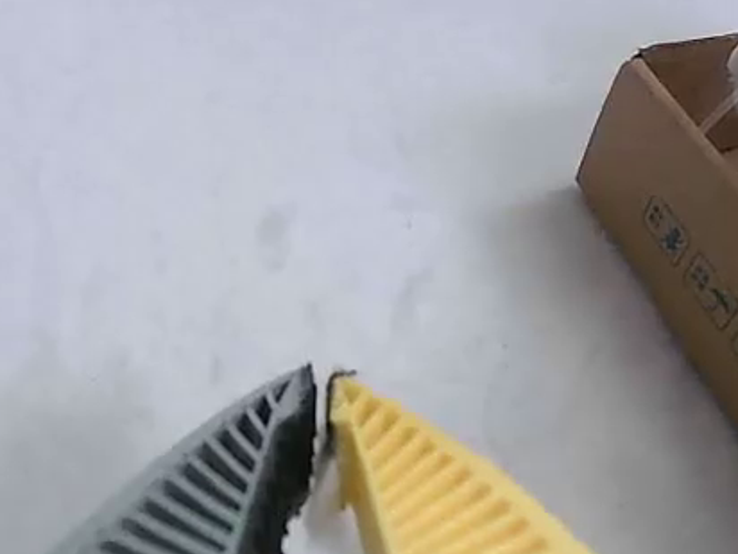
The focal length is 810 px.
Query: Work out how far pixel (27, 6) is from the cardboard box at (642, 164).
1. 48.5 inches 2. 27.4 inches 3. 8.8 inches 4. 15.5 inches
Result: 3. 8.8 inches
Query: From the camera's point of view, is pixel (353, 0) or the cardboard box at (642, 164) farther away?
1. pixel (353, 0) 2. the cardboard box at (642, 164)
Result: 1. pixel (353, 0)
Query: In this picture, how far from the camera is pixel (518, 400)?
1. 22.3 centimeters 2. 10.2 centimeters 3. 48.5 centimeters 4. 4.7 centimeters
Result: 1. 22.3 centimeters
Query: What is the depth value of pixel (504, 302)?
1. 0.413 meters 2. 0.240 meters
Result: 2. 0.240 meters
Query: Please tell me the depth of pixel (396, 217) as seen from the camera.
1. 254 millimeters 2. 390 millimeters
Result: 1. 254 millimeters
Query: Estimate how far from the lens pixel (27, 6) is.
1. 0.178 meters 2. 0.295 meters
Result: 2. 0.295 meters
